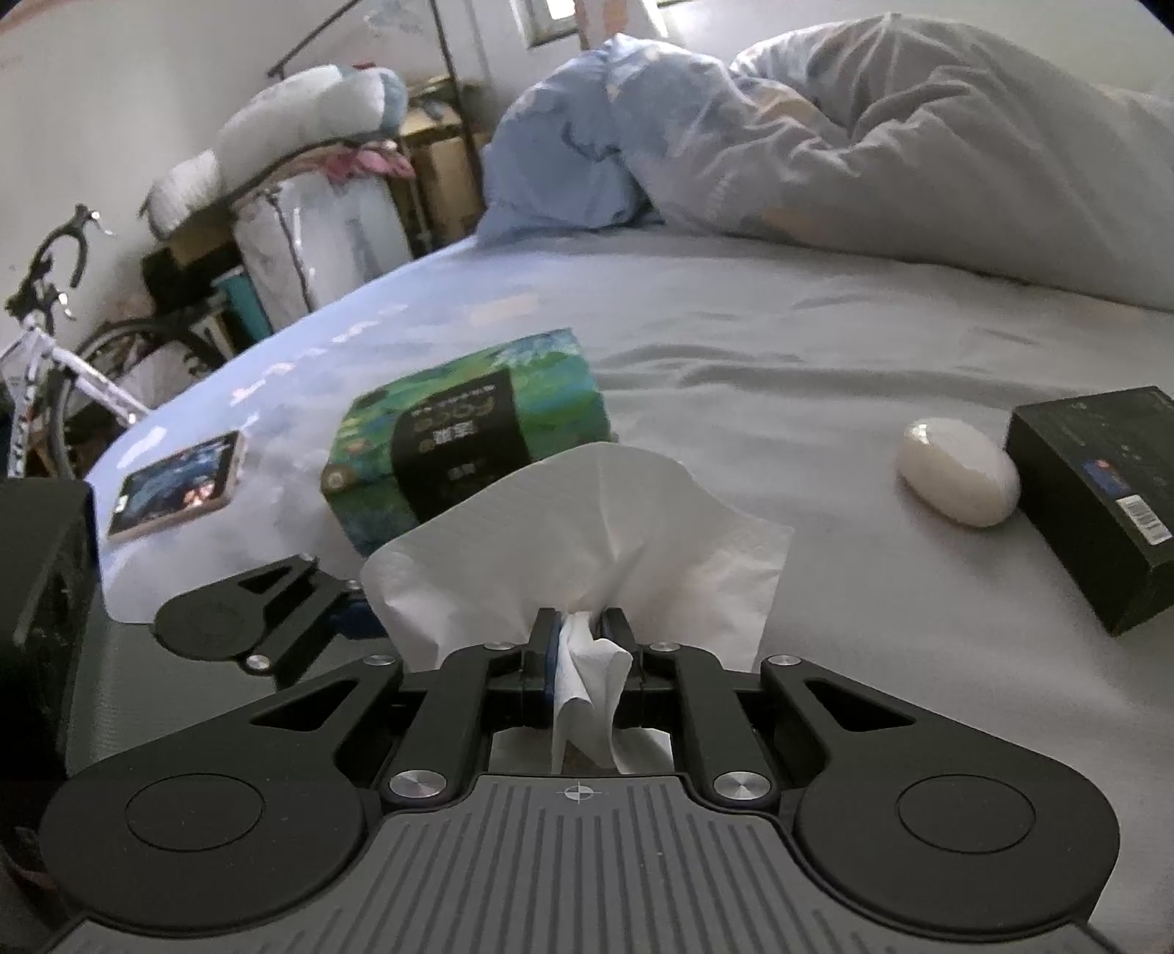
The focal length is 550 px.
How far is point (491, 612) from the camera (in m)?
0.140
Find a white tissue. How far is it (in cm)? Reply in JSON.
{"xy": [593, 528], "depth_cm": 14.2}
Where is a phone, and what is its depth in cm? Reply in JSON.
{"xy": [193, 481], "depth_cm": 35.5}
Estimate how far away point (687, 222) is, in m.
0.585
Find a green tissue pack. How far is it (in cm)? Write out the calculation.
Position in the image: (430, 439)
Endpoints: (323, 495), (589, 367)
Span in the image = √((589 − 323)² + (495 − 367)²) = 295 px
Actual span ≈ 12.8 cm
Distance = focal length × actual span ÷ span in the image = 550 × 12.8 ÷ 295 = 23.9 cm
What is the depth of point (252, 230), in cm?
102.1
